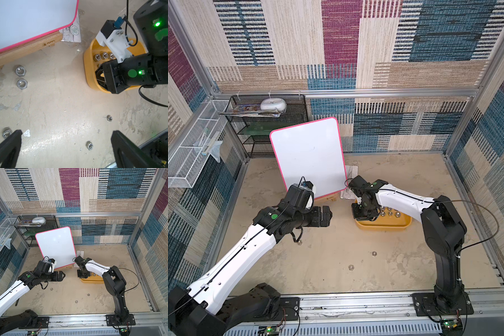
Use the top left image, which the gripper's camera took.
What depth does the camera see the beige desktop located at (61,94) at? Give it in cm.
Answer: 27.9
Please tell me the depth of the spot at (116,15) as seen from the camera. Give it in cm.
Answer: 43.5
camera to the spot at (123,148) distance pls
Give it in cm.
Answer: 8.7
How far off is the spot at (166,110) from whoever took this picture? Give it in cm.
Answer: 52.4
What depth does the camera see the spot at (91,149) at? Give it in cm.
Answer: 30.9
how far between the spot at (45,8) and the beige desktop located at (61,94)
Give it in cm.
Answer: 20.1
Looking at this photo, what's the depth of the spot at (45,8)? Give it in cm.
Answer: 18.0
